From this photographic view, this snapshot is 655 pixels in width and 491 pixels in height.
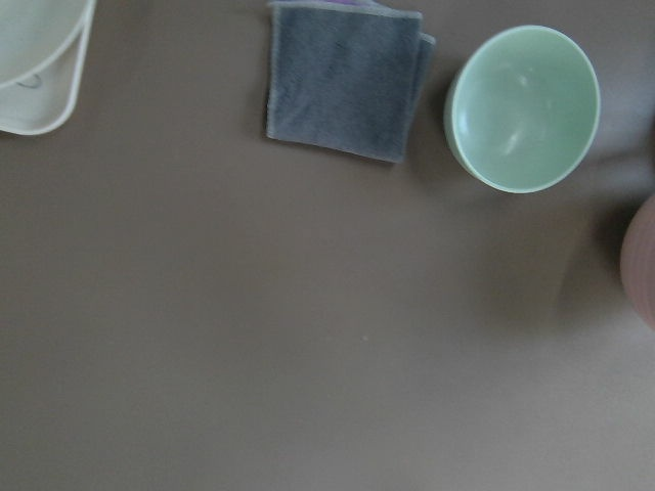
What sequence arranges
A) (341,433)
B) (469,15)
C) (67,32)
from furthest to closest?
(341,433) → (469,15) → (67,32)

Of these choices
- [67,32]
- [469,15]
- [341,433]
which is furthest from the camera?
[341,433]

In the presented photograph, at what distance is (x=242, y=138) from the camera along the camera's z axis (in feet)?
1.33

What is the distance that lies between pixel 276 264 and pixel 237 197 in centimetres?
6.9

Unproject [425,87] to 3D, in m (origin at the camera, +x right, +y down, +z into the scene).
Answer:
(0.087, -0.142, 0.428)

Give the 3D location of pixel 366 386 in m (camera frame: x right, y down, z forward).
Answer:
(0.038, 0.140, 0.466)

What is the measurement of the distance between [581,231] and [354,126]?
26.2 cm

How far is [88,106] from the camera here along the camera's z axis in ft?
1.24

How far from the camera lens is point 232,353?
43.5 cm

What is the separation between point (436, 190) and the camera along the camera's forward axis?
447mm

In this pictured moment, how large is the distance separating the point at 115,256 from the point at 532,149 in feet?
1.29

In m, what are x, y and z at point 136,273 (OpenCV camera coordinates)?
(-0.165, 0.026, 0.407)

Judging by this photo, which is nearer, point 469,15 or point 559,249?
point 469,15

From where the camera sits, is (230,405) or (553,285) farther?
(553,285)

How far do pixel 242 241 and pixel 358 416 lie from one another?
21.0 cm

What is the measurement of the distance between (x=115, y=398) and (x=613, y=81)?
0.56 metres

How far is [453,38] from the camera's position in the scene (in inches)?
16.81

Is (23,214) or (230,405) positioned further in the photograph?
(230,405)

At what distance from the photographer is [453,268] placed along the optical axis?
0.46m

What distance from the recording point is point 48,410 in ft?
1.35

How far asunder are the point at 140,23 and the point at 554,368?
0.51m

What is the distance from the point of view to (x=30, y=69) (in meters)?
0.36

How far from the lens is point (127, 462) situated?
0.43 m
